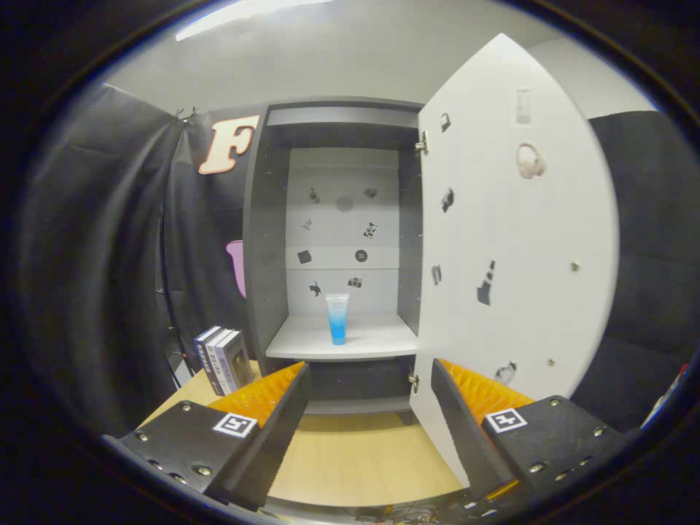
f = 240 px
**Depth estimate for the cabinet at (338,219), please. I need it in m.**
About 0.757 m

**Would the surface at (310,286) be more than 1.5 m from the camera in this shot? (yes/no)**
No

**Which is nearer to us in this shot, the surface at (358,242) or the tube at (337,319)?**
The tube at (337,319)

**Is the surface at (461,260) in excess of 0.1 m from the lens? (yes/no)**
Yes

**Is the surface at (483,399) in front of the surface at (240,311), as seen from the camera? (yes/no)**
Yes

**Which is nearest the camera out of the surface at (307,170) and the surface at (322,107)?**
The surface at (322,107)

**Checking: how far is the tube at (337,319) from the cabinet at (338,219), in m?**
About 0.371 m

**If you stretched a string from the surface at (483,399) straight to the surface at (310,286), how long would it be, in m?**
About 0.722 m

